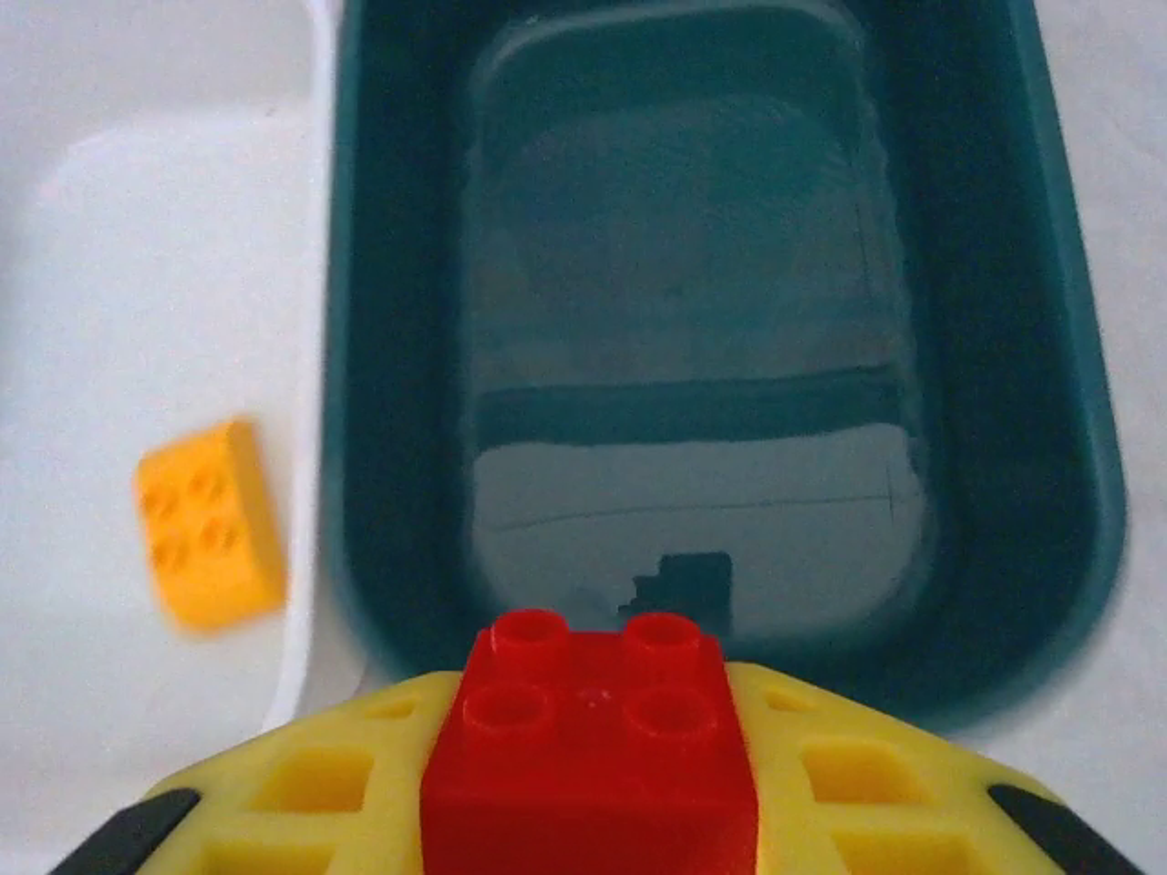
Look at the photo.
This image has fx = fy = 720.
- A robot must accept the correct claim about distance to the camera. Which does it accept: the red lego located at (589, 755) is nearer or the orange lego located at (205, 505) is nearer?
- The red lego is nearer.
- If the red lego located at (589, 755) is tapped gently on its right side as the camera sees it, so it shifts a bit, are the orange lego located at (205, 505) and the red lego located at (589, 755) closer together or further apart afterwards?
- Closer together.
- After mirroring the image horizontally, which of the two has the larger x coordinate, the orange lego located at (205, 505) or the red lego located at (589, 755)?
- The orange lego.
